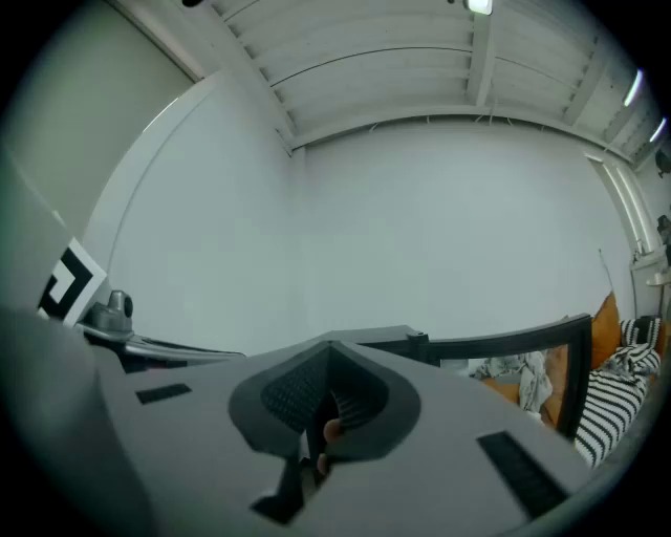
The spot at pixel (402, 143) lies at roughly 106.9 cm from the camera.
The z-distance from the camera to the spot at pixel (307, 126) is 122.5 cm.
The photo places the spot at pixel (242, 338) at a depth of 60.1 cm.
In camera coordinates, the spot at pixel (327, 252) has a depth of 101.4 cm.
